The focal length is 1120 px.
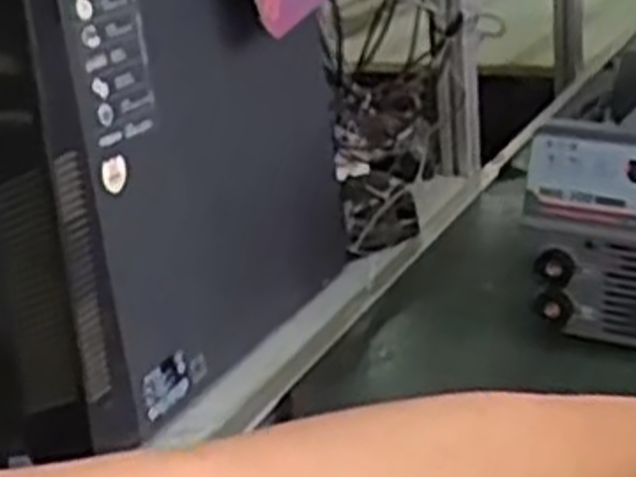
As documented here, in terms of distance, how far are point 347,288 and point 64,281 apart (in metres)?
0.39

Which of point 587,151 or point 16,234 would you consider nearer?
point 16,234

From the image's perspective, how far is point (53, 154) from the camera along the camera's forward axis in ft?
2.43

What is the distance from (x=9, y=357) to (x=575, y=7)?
1.23 metres

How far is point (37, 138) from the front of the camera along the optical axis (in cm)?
72.9

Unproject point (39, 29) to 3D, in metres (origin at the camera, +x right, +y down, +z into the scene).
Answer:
(-0.178, -0.134, 0.713)

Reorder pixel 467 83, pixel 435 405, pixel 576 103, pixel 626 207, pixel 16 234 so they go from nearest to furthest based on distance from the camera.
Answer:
pixel 435 405, pixel 16 234, pixel 626 207, pixel 467 83, pixel 576 103

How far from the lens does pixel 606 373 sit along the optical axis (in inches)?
35.90

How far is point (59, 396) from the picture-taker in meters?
0.79

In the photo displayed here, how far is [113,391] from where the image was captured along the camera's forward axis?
2.650 feet

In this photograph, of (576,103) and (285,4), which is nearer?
(285,4)

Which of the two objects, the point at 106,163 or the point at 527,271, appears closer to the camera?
the point at 106,163

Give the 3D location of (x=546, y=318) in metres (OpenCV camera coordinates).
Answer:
(0.188, 0.066, 0.920)

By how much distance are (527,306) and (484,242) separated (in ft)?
1.06

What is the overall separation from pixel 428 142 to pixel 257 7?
51.7 cm

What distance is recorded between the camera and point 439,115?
53.59 inches

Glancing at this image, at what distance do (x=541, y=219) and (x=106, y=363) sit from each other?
362mm

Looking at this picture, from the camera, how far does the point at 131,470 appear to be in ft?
0.78

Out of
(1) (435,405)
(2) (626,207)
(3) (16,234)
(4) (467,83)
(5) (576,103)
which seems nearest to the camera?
(1) (435,405)

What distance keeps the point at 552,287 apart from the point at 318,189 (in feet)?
0.88

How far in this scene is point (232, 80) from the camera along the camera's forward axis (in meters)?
0.94

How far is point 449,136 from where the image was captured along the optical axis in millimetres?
1380

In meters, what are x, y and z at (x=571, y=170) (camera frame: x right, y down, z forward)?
(0.201, -0.054, 0.886)
